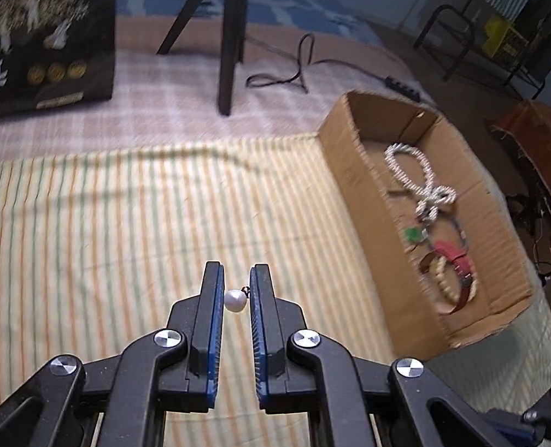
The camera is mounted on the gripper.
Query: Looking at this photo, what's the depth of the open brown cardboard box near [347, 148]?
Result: 0.293 m
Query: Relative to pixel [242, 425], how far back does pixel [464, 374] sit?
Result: 0.077 m
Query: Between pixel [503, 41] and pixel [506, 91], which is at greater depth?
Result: pixel [506, 91]
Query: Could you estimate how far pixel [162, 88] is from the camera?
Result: 0.323 m
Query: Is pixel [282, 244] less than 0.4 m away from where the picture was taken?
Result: yes
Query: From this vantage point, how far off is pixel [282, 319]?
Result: 0.094 m
